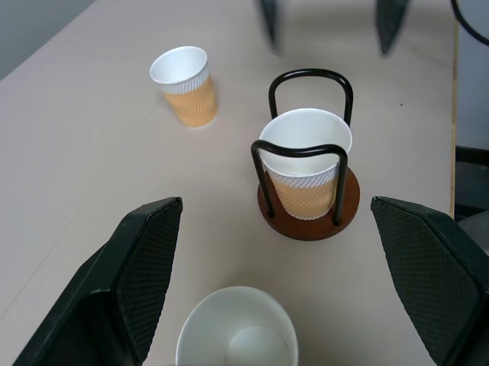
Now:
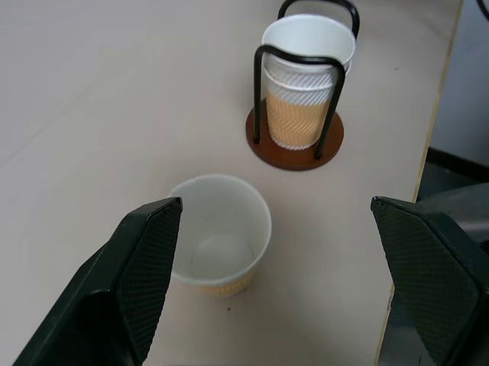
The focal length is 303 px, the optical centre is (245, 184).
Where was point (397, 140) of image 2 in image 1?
[417, 187]
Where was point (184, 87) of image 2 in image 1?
[193, 164]
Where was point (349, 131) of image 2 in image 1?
[365, 185]
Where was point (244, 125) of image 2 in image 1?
[256, 198]
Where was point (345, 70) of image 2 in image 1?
[346, 150]
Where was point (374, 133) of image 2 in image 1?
[392, 184]
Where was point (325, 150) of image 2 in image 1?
[342, 214]
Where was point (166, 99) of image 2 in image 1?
[178, 180]
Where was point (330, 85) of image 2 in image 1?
[333, 166]
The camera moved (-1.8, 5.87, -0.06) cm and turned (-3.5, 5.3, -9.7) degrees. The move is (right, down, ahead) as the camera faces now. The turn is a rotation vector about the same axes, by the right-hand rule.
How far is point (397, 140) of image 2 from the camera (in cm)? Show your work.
Same point in image 1: (417, 187)
Lens distortion: small
Without the rotation = (417, 187) rotated by (3.5, -5.3, 9.7) degrees = (380, 194)
Parallax in y = 194 − 140 = 54 px
Pixels from centre = 194 − 184 = 10 px
Depth = (focal length × move down − pixels from centre × move ahead) ÷ parallax = (303 × 5.87 − 10 × (-0.06)) ÷ 54 = (1778.61 − (-0.6)) ÷ 54 = 1779.21 ÷ 54 = 32.9 cm
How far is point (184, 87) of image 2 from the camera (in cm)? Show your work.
Same point in image 1: (193, 164)
Lens distortion: small
Without the rotation = (193, 164) rotated by (3.5, -5.3, 9.7) degrees = (169, 134)
Parallax in y = 134 − 87 = 47 px
Pixels from centre = 134 − 184 = -50 px
Depth = (focal length × move down − pixels from centre × move ahead) ÷ parallax = (303 × 5.87 − (-50) × (-0.06)) ÷ 47 = (1778.61 − 3) ÷ 47 = 1775.61 ÷ 47 = 37.8 cm
